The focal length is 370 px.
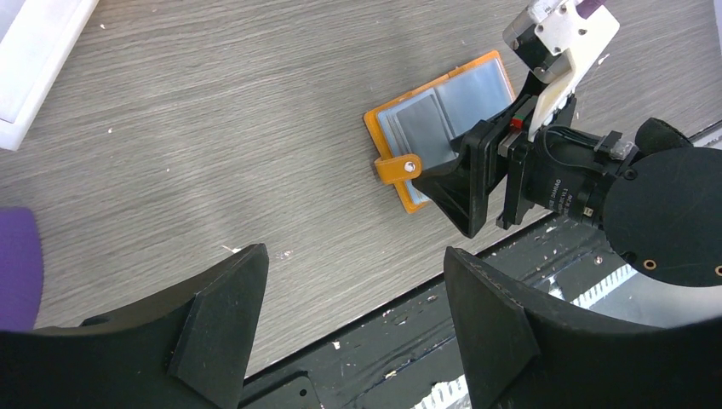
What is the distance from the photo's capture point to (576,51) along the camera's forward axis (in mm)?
188

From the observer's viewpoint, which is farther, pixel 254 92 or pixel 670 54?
pixel 670 54

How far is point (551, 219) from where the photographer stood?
440 mm

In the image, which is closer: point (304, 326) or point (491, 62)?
point (304, 326)

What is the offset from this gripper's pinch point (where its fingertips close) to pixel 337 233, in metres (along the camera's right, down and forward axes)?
(-0.018, 0.006, 0.181)

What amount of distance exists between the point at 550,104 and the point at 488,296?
15.9 centimetres

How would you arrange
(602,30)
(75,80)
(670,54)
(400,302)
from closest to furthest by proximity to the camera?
(602,30), (75,80), (400,302), (670,54)

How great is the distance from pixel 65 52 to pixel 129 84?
0.137 feet

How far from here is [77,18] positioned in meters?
0.226

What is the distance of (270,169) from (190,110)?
0.245 ft

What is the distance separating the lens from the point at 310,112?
31.7 centimetres

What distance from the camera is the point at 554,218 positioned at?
1.446 feet

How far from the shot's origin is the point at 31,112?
0.218 metres

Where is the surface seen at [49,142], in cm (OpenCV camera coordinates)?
(-21.1, -4.2, 24.6)

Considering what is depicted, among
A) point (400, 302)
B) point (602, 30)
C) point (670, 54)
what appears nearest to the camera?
point (602, 30)

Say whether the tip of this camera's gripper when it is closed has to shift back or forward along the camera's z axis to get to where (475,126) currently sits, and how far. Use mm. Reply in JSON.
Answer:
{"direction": "forward", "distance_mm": 87}

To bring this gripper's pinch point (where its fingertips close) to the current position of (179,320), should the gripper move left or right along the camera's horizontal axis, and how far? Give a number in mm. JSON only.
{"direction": "left", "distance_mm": 35}

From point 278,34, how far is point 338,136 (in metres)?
0.097

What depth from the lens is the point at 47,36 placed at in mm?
216

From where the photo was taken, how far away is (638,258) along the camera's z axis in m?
0.153

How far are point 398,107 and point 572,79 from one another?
169 millimetres

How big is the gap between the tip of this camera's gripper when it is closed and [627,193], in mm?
120

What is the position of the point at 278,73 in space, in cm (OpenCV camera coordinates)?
(-6.9, -11.0, 30.6)

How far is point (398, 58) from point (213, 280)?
30.6 cm

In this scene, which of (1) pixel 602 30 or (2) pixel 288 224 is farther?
(2) pixel 288 224

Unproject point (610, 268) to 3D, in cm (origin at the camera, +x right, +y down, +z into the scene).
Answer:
(32.7, 8.3, 47.9)

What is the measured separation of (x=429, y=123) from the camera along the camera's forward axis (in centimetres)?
35.6
